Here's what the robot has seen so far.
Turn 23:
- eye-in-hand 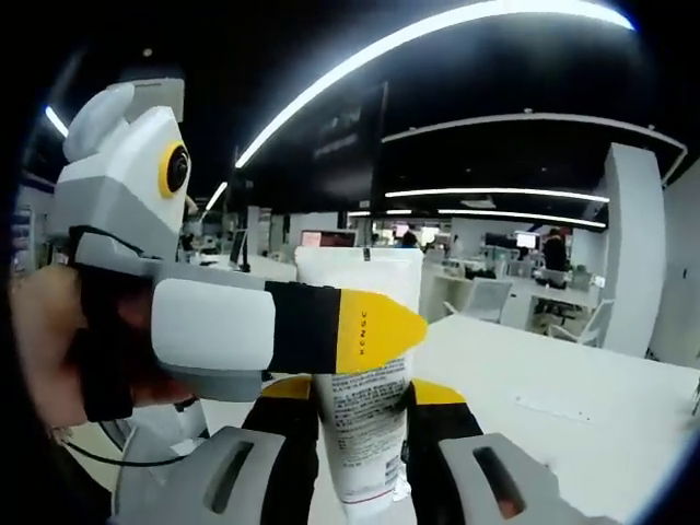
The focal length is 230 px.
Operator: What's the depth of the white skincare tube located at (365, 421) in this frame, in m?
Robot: 0.09 m.
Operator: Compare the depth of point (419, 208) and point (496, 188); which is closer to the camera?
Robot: Point (496, 188).
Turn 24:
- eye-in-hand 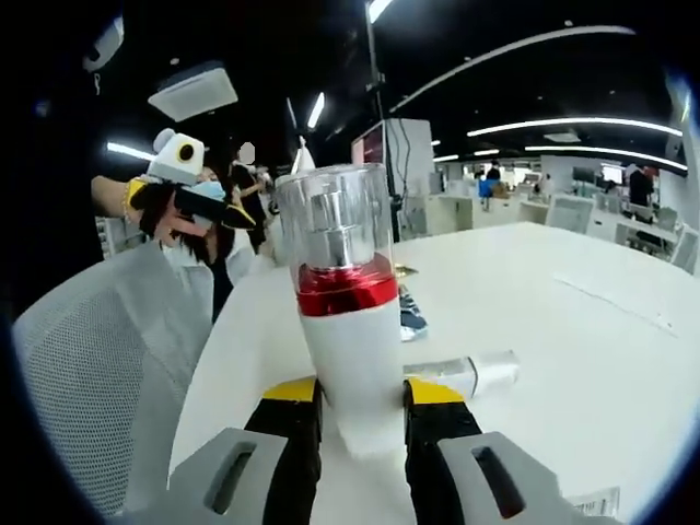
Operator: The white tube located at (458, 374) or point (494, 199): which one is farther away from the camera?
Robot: Point (494, 199).
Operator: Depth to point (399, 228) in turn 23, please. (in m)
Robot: 5.95 m.
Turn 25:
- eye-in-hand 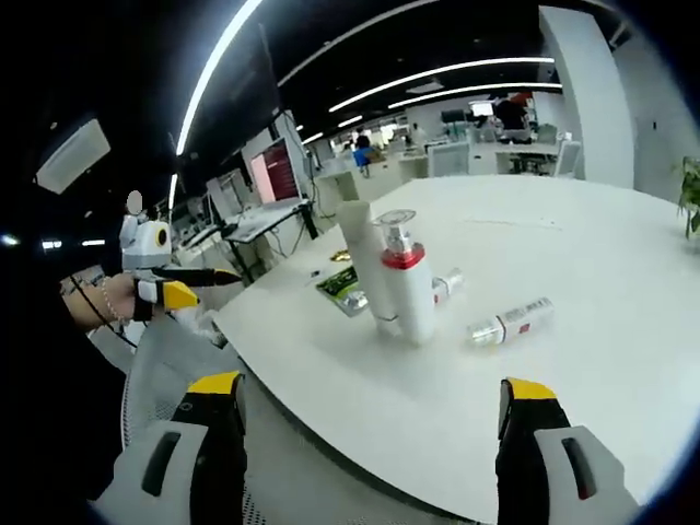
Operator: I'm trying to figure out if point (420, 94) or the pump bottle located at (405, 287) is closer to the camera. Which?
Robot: The pump bottle located at (405, 287).
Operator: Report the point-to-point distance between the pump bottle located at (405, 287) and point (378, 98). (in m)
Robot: 6.69 m.
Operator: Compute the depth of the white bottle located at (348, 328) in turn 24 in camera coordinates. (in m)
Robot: 0.08 m.
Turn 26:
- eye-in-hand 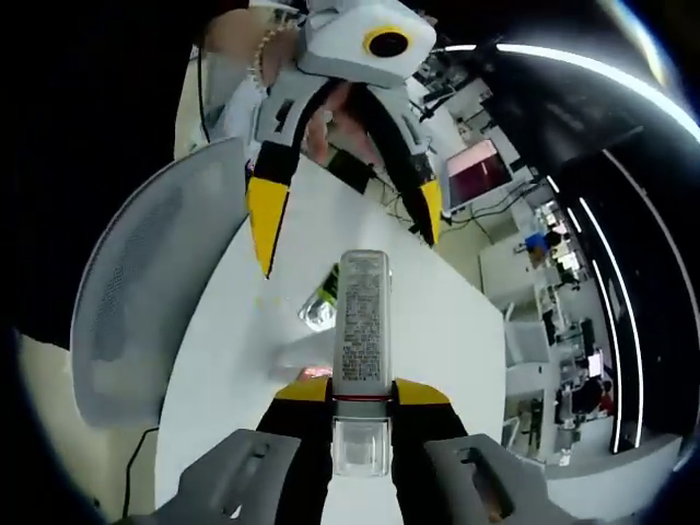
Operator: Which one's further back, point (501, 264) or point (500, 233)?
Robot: Point (500, 233).
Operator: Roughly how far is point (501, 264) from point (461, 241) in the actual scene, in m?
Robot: 0.64 m.
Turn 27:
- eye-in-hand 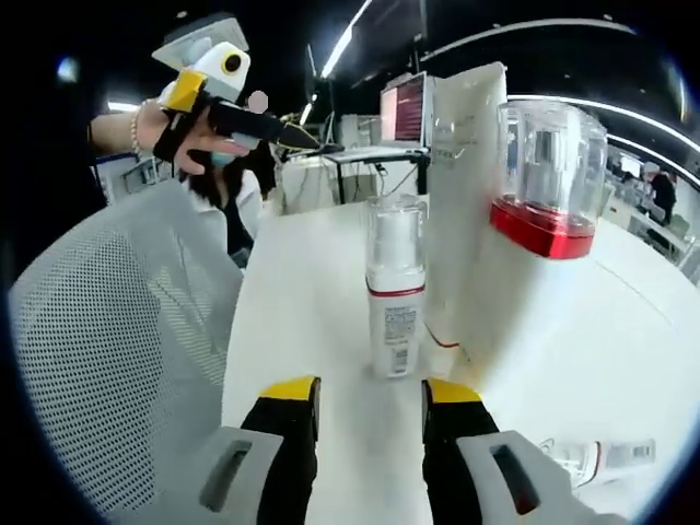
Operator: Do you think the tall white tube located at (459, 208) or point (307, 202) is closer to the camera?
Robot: The tall white tube located at (459, 208).
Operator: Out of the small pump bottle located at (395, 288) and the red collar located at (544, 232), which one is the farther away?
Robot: The small pump bottle.
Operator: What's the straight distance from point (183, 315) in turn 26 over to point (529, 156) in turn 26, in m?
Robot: 0.77 m.
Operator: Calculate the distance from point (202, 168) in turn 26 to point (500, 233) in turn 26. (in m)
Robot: 4.17 m.
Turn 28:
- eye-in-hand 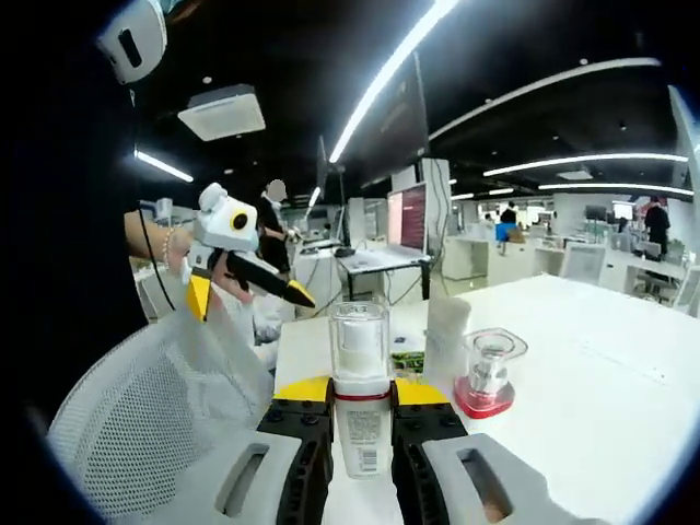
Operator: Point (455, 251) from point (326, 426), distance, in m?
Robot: 4.09 m.
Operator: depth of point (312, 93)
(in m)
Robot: 2.23 m.
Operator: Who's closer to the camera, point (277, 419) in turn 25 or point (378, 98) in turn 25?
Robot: Point (277, 419) in turn 25.
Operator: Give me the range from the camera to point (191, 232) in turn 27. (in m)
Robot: 0.23 m.
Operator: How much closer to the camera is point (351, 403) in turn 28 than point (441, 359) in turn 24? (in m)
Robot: 0.12 m.
